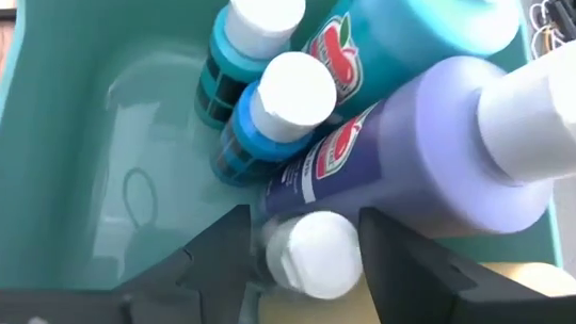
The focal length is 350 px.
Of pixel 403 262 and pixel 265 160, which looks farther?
pixel 265 160

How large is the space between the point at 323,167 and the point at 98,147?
12.5cm

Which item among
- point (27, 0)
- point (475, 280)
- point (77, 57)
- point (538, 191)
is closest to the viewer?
point (475, 280)

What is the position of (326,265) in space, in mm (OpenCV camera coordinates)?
(12, 32, 107)

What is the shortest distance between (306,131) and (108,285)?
0.129m

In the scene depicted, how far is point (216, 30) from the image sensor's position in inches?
5.56

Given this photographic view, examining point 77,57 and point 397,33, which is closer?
point 397,33

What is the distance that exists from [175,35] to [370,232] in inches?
6.51

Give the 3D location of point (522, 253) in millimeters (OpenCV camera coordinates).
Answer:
(88, 34, 130)

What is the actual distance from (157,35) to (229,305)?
171mm

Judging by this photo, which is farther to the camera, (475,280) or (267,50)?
(267,50)

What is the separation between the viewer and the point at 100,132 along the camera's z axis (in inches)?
7.17

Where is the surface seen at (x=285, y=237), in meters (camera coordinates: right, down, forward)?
(-0.001, 0.024, 0.112)

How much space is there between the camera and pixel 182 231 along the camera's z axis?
188 mm

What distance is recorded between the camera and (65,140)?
6.00 inches

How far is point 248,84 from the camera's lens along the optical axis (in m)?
0.152

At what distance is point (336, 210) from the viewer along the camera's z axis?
0.128m

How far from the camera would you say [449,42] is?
0.338 ft

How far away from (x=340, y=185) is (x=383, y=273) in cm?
3.9

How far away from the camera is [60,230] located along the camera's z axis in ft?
0.516

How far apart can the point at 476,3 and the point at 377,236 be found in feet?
0.236

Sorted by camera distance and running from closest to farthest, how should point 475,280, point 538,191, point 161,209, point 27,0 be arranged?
point 475,280
point 538,191
point 27,0
point 161,209

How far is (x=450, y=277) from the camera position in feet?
0.212
